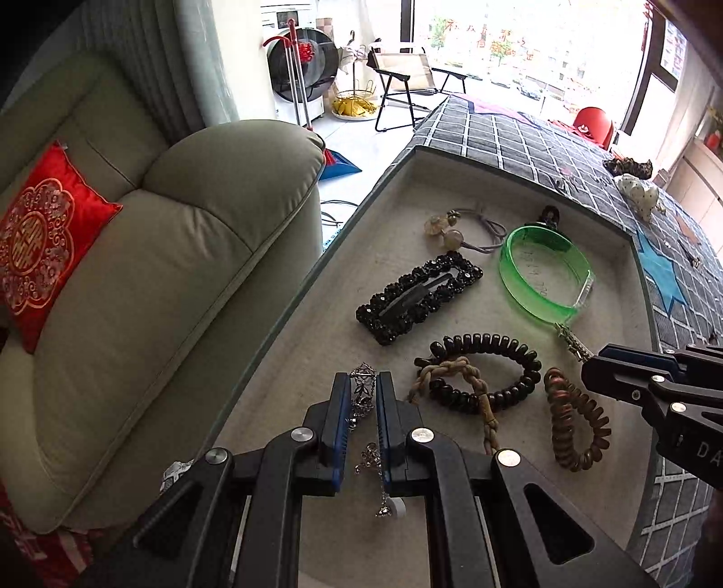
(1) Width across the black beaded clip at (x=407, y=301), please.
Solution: 2.6 centimeters
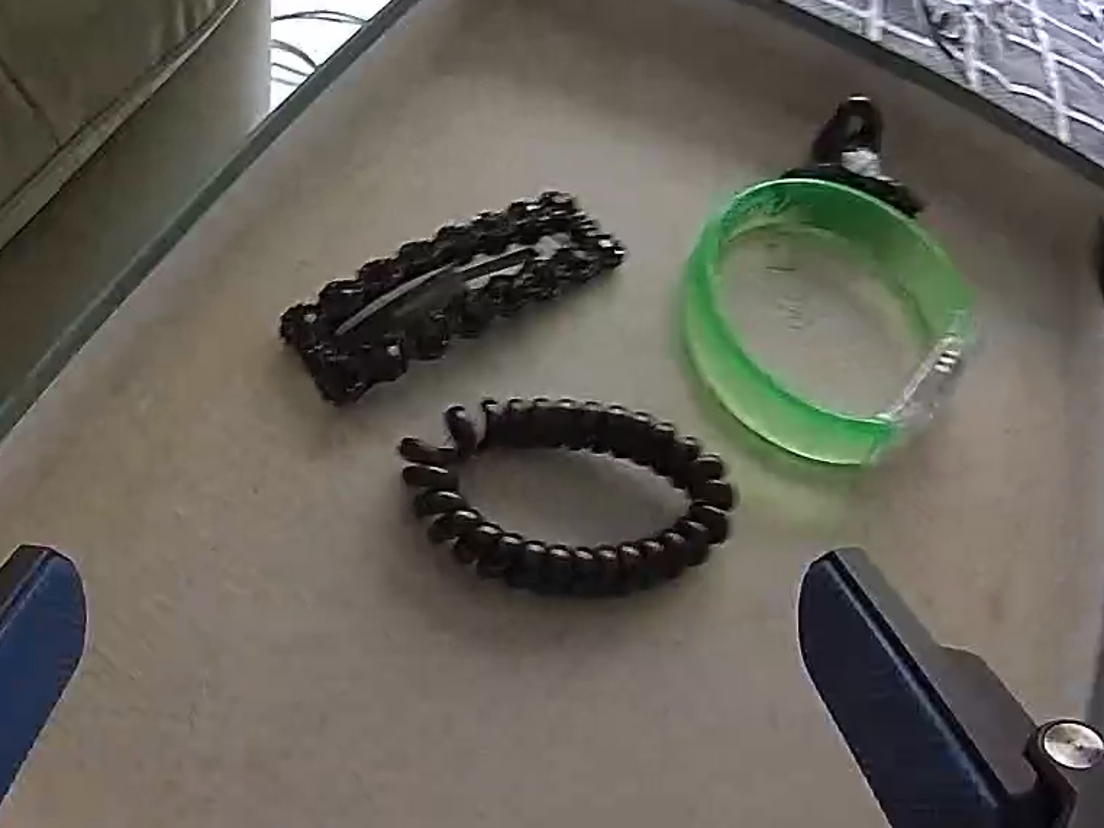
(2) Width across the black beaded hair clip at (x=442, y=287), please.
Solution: 2.5 centimeters
